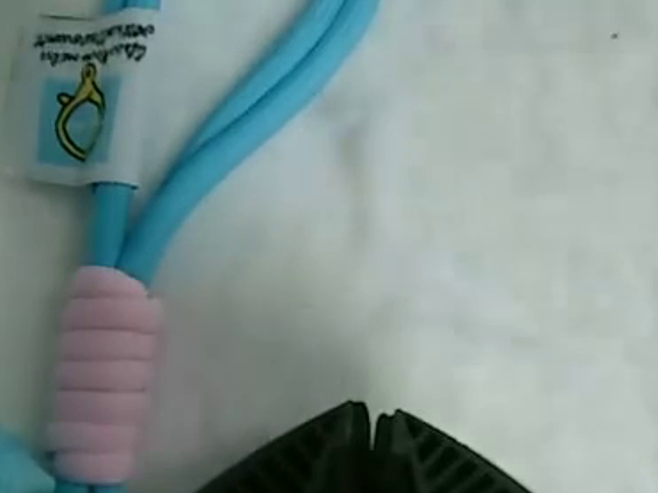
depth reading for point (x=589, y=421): 15.6 cm
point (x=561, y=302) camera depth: 16.0 cm
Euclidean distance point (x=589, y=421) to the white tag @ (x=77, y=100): 12.3 cm
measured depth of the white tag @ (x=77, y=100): 17.0 cm
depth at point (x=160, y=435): 15.8 cm
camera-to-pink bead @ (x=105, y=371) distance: 15.3 cm
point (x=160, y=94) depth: 17.2 cm
